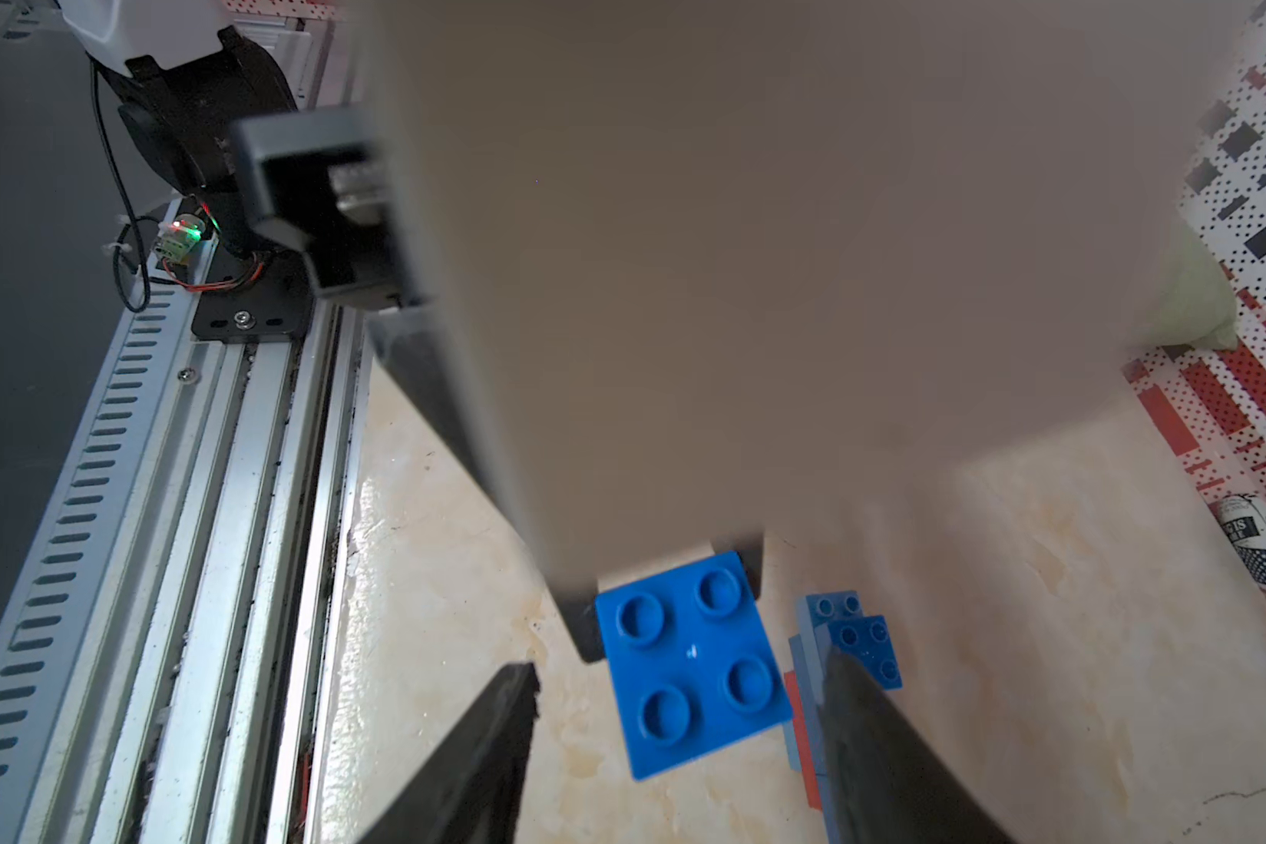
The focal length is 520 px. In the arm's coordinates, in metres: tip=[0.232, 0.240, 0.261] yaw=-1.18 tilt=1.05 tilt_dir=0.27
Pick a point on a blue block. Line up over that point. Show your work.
Blue block: pixel (695, 675)
Spot straight below the gripper: (669, 704)
Offset right in the picture ≈ 0.005 m
Offset up in the picture ≈ 0.004 m
Picture right, in the arm's axes = (cos(yaw), sin(yaw)) = (cos(-1.18), sin(-1.18)) = (0.381, -0.925)
Picture up, in the arm's axes = (-sin(yaw), cos(yaw)) = (0.925, 0.381)
Move = offset right × picture right + offset up × picture up = 0.005 × (0.381, -0.925) + 0.004 × (0.925, 0.381) = (0.006, -0.003) m
New position = tip + move = (0.232, 0.240) + (0.006, -0.003) = (0.238, 0.237) m
Distance to move = √(0.006² + (-0.003)²) = 0.007 m
Lined up to begin with (within 0.02 m)? 0.007 < 0.02, so yes
